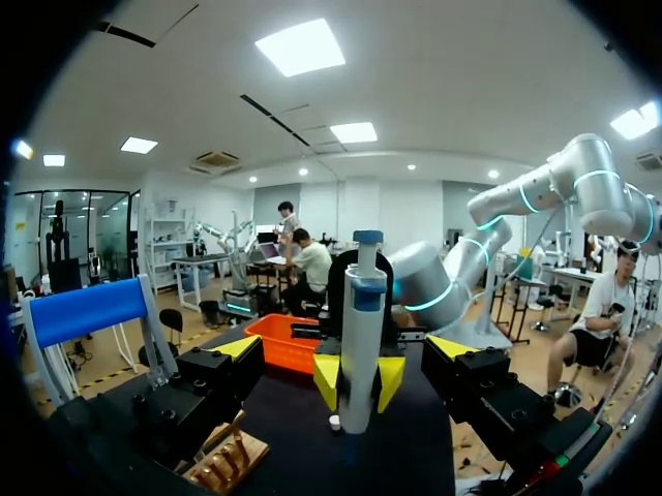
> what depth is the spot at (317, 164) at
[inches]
164.3 in
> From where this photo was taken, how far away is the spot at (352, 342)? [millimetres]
119 mm
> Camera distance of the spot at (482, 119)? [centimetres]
193.4 cm
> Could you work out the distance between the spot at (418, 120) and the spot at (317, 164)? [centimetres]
236.4 cm
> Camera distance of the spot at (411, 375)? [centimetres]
47.3 cm
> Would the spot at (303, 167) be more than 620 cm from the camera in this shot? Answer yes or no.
No
